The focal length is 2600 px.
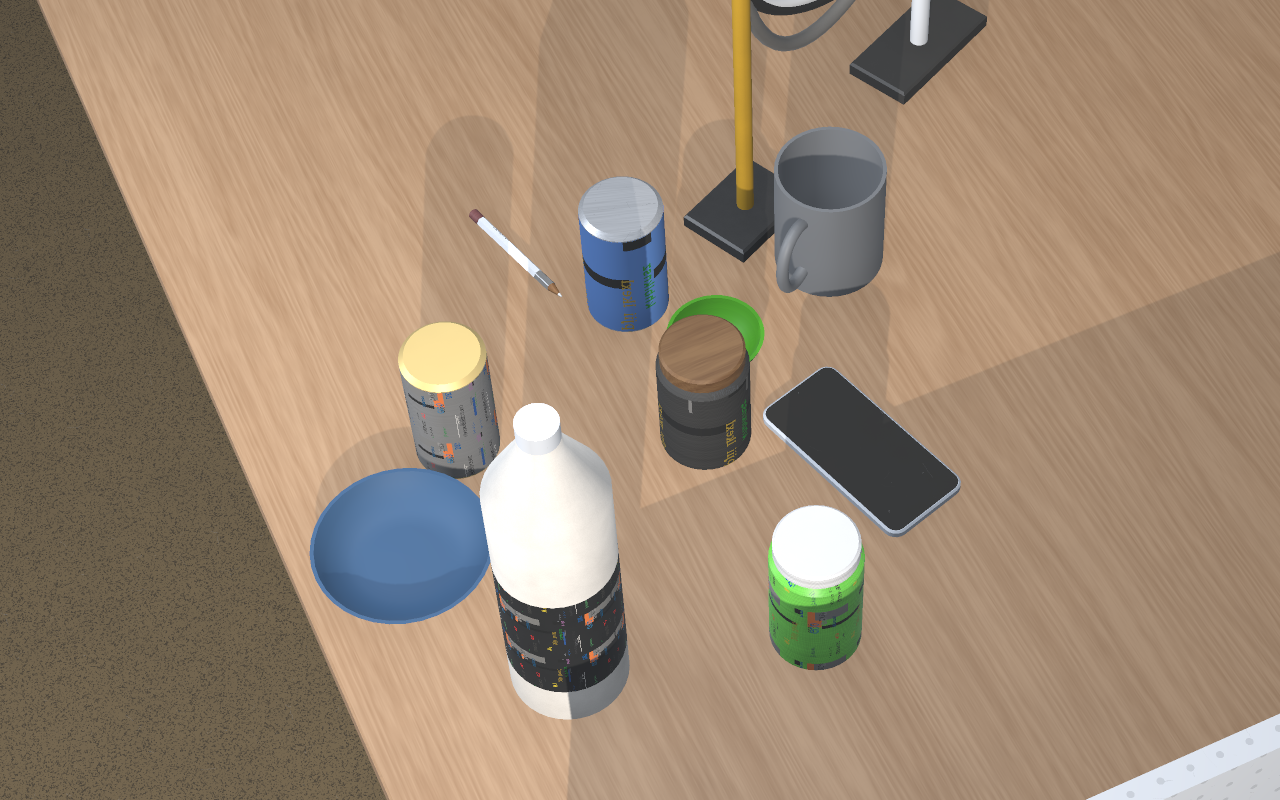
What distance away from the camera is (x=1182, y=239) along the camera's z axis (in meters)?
2.119

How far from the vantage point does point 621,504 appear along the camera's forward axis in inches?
78.49

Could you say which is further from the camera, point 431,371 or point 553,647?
point 431,371

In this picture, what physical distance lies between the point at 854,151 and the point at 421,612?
50.9 cm

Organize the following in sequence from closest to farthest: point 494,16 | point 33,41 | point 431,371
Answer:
point 431,371 < point 494,16 < point 33,41

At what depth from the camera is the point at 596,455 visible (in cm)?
173.2

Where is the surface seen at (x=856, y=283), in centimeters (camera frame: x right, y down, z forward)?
(17.4, -9.4, 209.6)

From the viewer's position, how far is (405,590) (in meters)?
1.953

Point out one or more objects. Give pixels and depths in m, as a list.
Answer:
- can [624,253]: 2.004 m
- jar [816,587]: 1.806 m

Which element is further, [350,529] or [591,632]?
[350,529]

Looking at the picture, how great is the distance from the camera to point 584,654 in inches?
71.55

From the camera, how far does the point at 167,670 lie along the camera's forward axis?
2.876 m

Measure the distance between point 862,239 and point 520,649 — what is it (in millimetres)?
459

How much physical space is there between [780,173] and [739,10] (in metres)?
0.165

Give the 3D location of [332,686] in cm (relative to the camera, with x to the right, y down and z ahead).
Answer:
(-33.7, 31.4, 285.4)

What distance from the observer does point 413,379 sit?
192.2 centimetres

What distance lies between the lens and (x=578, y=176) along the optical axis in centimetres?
218.9

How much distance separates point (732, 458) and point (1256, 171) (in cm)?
52.2
